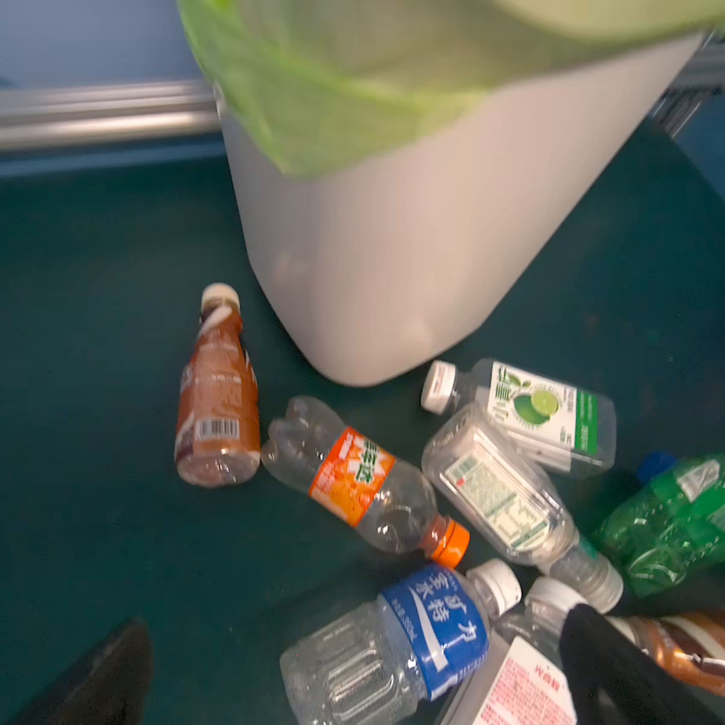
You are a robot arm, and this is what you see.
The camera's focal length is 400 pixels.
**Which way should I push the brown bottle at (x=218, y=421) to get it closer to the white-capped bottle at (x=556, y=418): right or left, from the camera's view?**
right

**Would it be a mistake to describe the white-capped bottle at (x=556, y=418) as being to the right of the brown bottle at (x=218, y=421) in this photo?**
no

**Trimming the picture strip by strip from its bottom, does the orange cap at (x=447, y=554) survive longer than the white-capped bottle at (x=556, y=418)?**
no

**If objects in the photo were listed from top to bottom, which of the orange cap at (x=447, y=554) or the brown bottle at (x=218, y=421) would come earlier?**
the brown bottle

